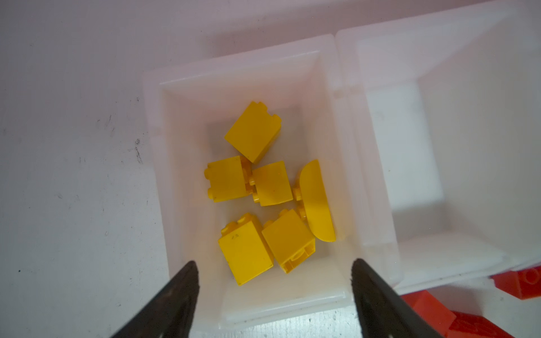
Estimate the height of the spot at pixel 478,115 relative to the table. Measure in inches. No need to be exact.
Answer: about 2 inches
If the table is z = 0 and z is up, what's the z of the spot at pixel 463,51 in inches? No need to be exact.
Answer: about 2 inches
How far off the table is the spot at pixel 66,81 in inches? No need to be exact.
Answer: about 0 inches
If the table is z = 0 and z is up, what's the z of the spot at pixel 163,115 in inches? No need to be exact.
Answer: about 3 inches
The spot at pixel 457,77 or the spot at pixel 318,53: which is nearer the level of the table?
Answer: the spot at pixel 457,77
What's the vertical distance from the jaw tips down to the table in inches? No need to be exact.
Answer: about 4 inches
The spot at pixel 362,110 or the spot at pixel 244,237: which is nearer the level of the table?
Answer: the spot at pixel 244,237
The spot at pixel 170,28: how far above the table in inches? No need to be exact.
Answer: about 0 inches
